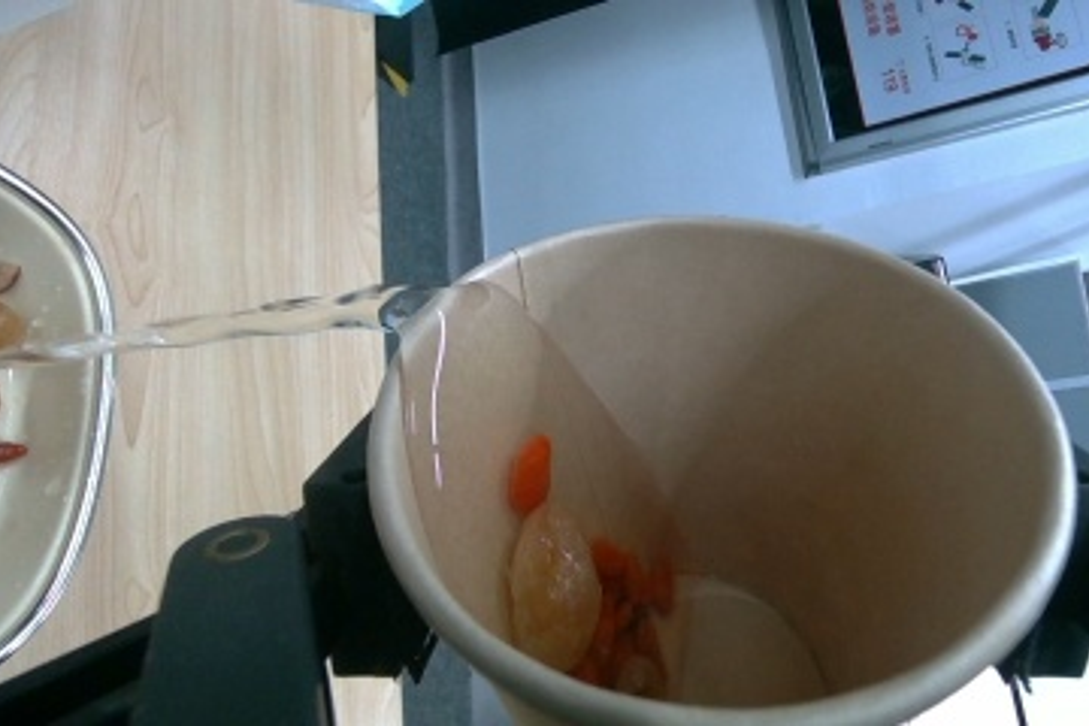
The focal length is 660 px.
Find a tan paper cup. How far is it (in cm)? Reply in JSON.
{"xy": [830, 409], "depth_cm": 10.7}
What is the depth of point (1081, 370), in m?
1.81
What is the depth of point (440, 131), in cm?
175.5
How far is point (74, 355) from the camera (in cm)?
19.4
